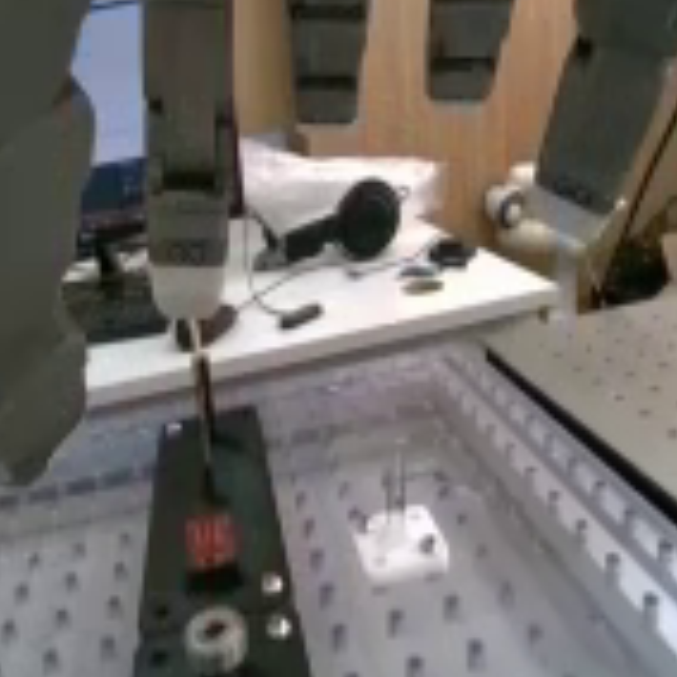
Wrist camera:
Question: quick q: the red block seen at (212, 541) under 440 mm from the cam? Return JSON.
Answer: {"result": true}

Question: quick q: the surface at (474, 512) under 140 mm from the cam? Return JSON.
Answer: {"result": false}

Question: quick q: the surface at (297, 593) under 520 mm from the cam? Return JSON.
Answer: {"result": true}

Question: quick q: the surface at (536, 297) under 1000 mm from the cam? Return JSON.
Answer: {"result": true}

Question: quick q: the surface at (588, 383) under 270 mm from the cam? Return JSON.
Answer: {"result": false}

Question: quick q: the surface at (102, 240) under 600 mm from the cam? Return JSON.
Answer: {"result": false}

